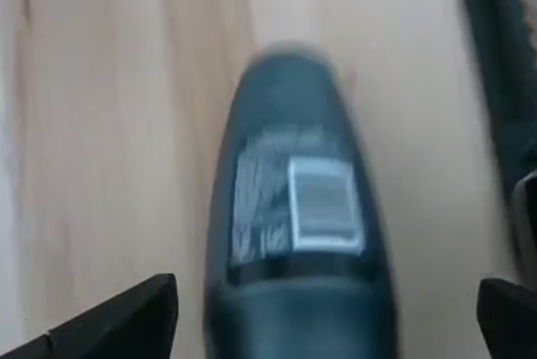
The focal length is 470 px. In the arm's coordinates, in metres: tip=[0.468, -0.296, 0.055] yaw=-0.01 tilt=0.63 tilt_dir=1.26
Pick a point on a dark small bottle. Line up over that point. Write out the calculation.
Dark small bottle: pixel (298, 252)
Where the gripper would land: (330, 296)
Gap right in the picture ≈ -0.013 m
Gap up in the picture ≈ 0.006 m
Picture right, in the arm's axes = (cos(yaw), sin(yaw)) = (cos(-0.01), sin(-0.01)) = (1.000, -0.010)
Picture up, in the arm's axes = (-sin(yaw), cos(yaw)) = (0.010, 1.000)
Move = gap right × picture right + gap up × picture up = -0.013 × (1.000, -0.010) + 0.006 × (0.010, 1.000) = (-0.013, 0.006) m
Target = tip + move = (0.468, -0.296) + (-0.013, 0.006) = (0.455, -0.290) m
Length of the move = √((-0.013)² + 0.006²) = 0.014 m
Already lined up (within 0.02 m)? 0.014 < 0.02, so yes
